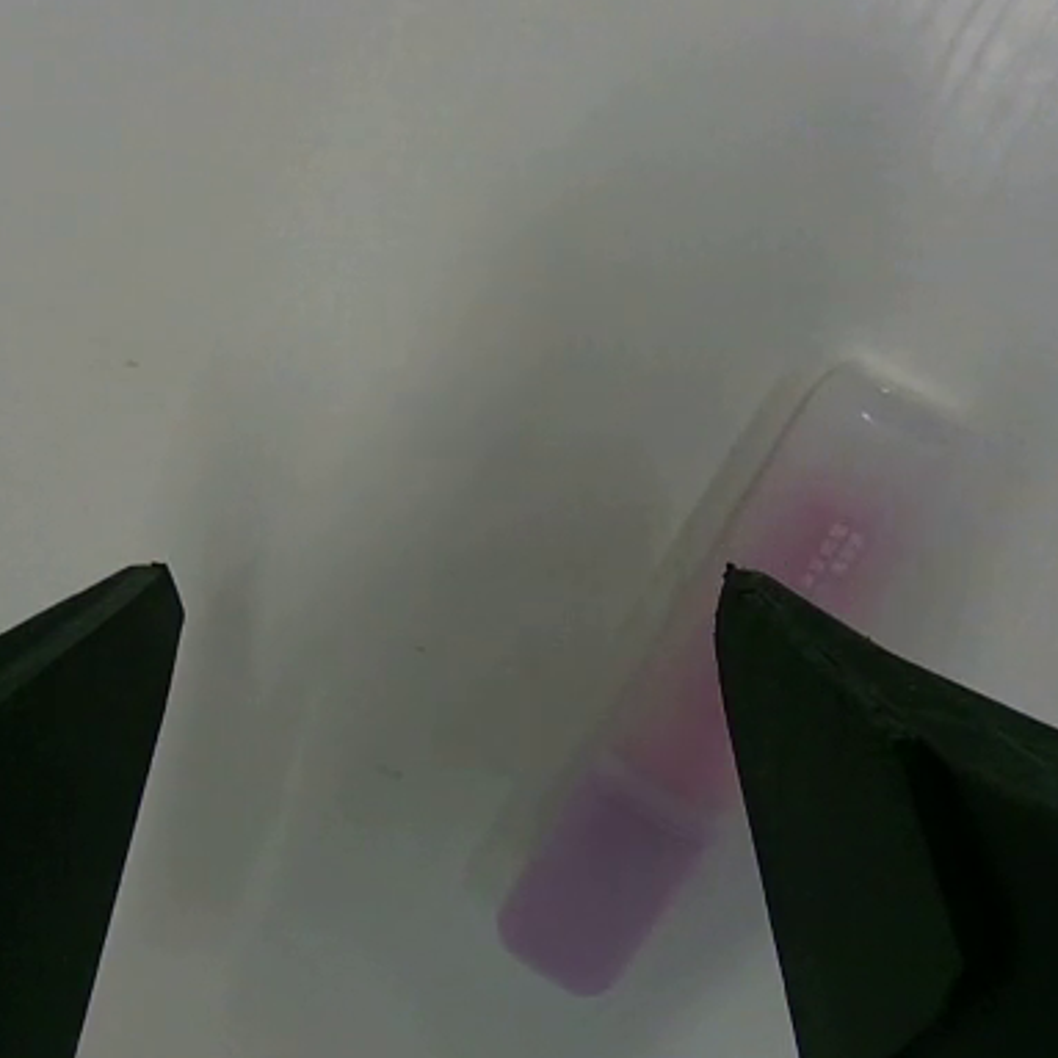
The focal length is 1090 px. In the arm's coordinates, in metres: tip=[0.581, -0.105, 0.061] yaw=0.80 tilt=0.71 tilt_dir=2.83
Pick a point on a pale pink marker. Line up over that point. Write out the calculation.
Pale pink marker: at (846, 506)
Spot straight below the gripper: (520, 522)
Gap right in the image ≈ 0.052 m
Gap up in the image ≈ 0.007 m
Image right, in the arm's axes = (cos(yaw), sin(yaw)) = (cos(0.80), sin(0.80)) = (0.697, 0.717)
Image up, in the arm's axes = (-sin(yaw), cos(yaw)) = (-0.717, 0.697)
Move = gap right × image right + gap up × image up = 0.052 × (0.697, 0.717) + 0.007 × (-0.717, 0.697) = (0.031, 0.042) m
Target = tip + move = (0.581, -0.105) + (0.031, 0.042) = (0.612, -0.063) m
Distance to move = √(0.031² + 0.042²) = 0.052 m
Lined up already (within 0.02 m)? 0.052 ≥ 0.02, so no
